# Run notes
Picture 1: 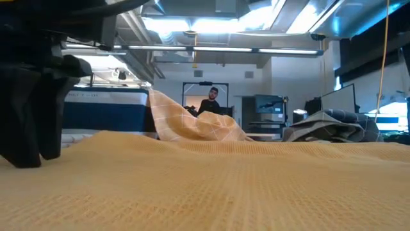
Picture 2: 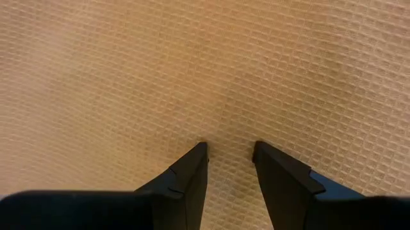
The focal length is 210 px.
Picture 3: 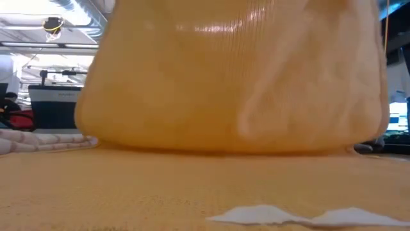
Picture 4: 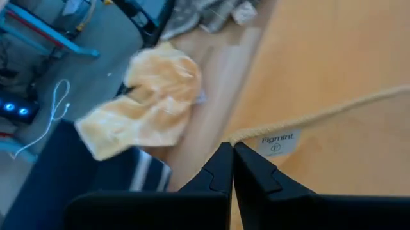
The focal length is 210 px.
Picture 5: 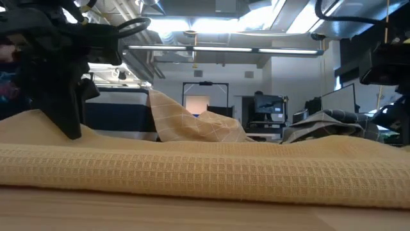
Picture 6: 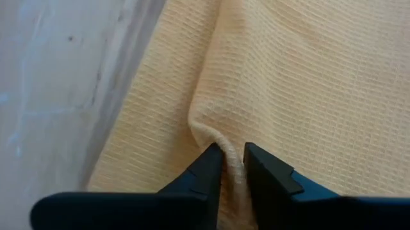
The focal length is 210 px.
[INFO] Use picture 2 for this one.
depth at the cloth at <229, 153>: 4.2 inches.
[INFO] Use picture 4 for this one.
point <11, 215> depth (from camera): 16.7 inches.
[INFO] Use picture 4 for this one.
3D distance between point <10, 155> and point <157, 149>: 108.8 inches.
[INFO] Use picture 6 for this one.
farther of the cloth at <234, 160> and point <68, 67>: Point <68, 67>.
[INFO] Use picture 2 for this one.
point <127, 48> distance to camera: 4.5 inches.
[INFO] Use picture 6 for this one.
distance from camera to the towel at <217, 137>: 4.0 inches.
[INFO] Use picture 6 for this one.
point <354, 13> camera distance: 5.5 inches.
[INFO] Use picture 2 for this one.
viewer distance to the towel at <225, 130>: 4.2 inches.
